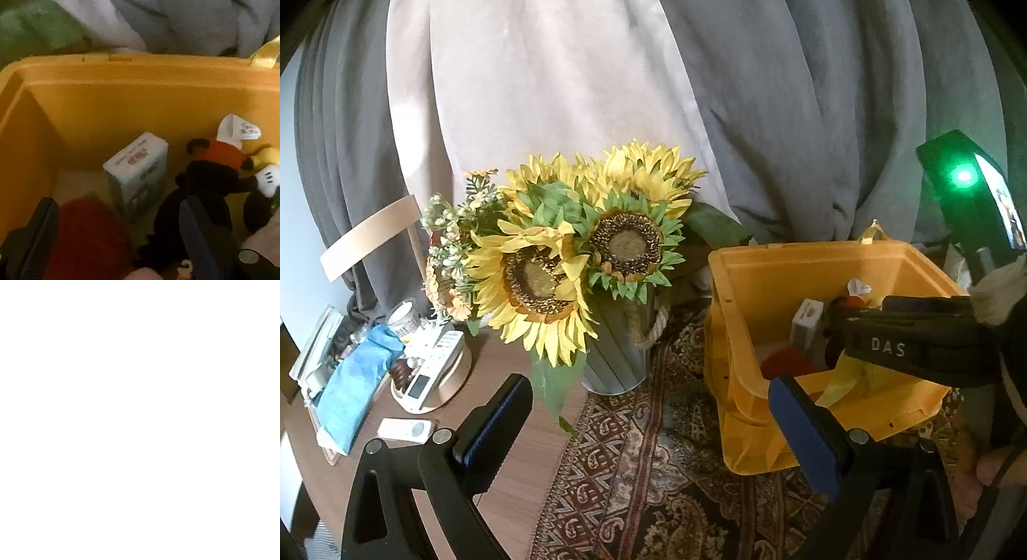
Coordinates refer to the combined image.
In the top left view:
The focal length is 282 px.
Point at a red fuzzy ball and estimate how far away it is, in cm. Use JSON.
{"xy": [90, 237], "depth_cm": 19.9}
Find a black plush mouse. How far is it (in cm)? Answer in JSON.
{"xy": [205, 180], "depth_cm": 20.9}
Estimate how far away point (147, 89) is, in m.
0.21
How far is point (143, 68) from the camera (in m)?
0.21
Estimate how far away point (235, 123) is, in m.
0.22
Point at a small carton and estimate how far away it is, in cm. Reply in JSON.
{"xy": [138, 173], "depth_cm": 21.0}
